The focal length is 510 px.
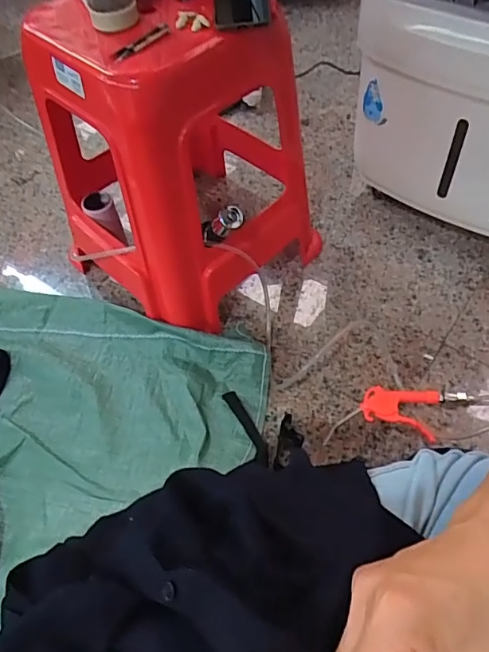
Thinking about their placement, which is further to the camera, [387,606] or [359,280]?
[359,280]

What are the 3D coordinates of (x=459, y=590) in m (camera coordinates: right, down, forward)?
(0.101, 0.123, 0.243)

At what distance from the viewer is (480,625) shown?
0.240 meters

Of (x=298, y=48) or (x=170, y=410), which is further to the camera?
(x=298, y=48)

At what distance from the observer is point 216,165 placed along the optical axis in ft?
3.972

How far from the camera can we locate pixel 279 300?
1.024 metres

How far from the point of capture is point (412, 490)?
440 mm

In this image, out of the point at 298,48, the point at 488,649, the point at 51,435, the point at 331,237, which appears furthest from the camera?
the point at 298,48

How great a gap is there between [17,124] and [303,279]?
91.2 centimetres

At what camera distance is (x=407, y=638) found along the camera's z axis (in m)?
0.233

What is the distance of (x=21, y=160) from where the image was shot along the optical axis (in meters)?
1.296

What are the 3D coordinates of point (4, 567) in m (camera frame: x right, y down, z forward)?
(-0.357, 0.359, 0.756)

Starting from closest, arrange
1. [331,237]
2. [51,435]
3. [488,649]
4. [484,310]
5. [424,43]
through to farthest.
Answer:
[488,649]
[424,43]
[51,435]
[484,310]
[331,237]

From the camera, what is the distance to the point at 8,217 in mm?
1189

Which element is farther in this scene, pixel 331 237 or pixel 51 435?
pixel 331 237

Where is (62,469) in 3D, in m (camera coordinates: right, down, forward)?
(-0.302, 0.237, 0.841)

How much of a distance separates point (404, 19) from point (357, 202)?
0.441 meters

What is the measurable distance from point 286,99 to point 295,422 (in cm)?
54.3

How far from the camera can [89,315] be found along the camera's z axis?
100.0 cm

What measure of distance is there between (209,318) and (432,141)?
500 mm

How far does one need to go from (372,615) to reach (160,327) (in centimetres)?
74.4

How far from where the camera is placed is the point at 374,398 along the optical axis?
0.871 metres

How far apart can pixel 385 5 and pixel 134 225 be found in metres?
0.523
